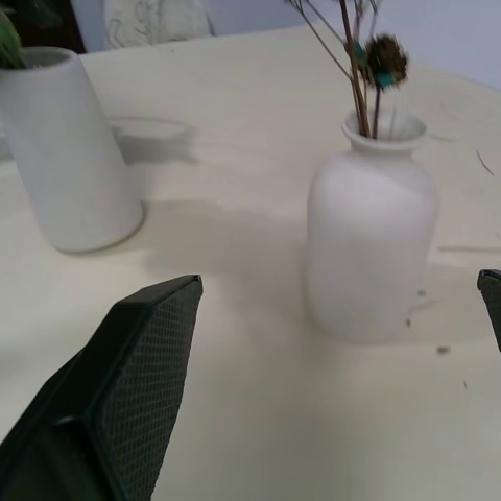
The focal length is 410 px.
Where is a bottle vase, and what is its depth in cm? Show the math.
Location: (372, 251)
Opposite edges: (364, 338), (380, 115)
Span in pixels = √((380 - 364)² + (338 - 115)²) = 224 px
True span ≈ 13.8 cm
Depth = focal length · true span / span in pixels = 410 · 13.8 / 224 = 25.3 cm
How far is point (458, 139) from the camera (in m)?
0.52
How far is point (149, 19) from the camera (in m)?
1.17
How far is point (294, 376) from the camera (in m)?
0.26
